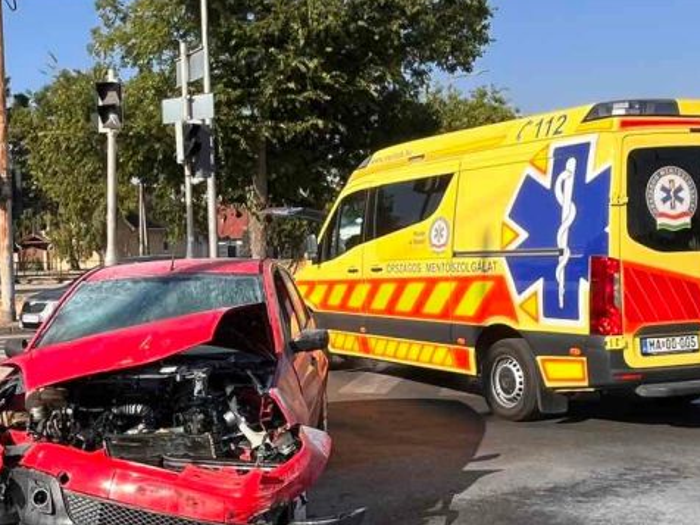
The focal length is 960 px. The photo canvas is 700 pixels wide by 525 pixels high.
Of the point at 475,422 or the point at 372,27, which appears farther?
the point at 372,27

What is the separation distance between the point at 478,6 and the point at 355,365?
14705 millimetres

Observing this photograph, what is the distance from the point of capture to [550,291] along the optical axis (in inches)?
331

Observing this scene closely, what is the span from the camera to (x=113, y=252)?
1452cm

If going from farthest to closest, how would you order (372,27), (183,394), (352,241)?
1. (372,27)
2. (352,241)
3. (183,394)

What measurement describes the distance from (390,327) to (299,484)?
628 centimetres

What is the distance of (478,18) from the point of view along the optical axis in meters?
25.2

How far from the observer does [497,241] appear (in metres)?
9.00

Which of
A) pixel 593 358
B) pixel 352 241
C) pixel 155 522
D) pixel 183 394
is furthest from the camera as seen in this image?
pixel 352 241

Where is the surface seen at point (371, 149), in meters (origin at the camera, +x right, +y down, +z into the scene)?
(0.50, -2.91, 25.50)

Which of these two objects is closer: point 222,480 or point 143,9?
point 222,480

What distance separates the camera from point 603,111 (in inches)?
323

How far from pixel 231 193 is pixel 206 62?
9884 mm

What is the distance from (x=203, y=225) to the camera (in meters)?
39.9

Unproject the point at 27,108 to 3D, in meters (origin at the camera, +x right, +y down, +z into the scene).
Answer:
(-11.80, -5.67, 34.42)

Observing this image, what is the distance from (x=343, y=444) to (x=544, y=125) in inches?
129

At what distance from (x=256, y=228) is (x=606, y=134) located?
17.9 meters

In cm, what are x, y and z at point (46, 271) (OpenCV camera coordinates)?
(-2019, 53, 6210)

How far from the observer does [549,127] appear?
870cm

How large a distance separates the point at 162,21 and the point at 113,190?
972cm

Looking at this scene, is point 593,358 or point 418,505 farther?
point 593,358

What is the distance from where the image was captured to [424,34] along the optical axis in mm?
24520

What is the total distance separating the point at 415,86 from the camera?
84.3 ft
